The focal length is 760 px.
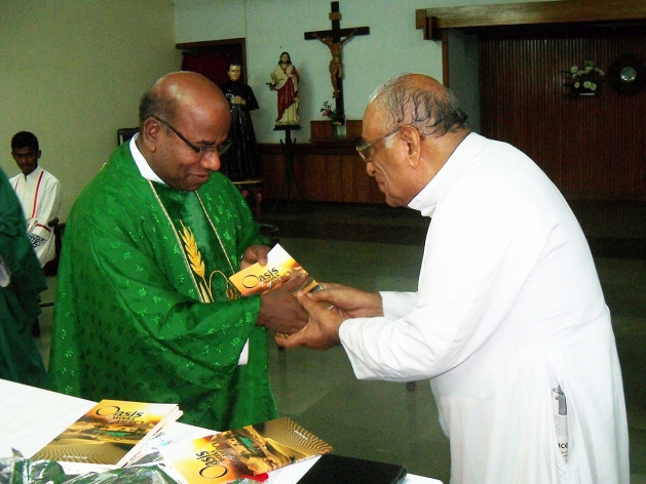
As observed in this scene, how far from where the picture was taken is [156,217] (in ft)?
7.73

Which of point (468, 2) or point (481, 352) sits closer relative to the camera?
point (481, 352)

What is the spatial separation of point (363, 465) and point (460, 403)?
509mm

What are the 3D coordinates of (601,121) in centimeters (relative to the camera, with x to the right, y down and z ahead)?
(380, -165, 1032)

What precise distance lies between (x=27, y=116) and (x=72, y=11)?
1608mm

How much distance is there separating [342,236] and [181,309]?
676 centimetres

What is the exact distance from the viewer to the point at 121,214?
225 cm

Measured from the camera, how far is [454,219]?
1.70 metres

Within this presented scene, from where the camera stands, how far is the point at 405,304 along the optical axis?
2.24 m

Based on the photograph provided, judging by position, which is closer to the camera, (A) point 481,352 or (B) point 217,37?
(A) point 481,352

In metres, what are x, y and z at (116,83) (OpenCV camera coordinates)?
(-2.88, -2.21, 10.59)

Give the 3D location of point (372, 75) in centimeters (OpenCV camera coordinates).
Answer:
(68, -229, 1041)

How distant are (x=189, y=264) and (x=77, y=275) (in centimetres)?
34

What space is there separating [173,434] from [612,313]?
4.49 meters

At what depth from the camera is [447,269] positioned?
1.69 m

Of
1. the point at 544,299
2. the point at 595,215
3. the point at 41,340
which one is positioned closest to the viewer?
the point at 544,299

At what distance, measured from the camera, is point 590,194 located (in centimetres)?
1058

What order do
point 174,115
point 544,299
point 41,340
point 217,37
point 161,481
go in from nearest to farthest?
point 161,481 → point 544,299 → point 174,115 → point 41,340 → point 217,37

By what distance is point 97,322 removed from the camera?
87.7 inches

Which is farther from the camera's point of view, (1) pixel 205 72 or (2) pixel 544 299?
(1) pixel 205 72

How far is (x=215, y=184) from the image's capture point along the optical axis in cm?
271

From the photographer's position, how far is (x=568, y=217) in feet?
5.91

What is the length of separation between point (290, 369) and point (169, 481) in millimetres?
3395
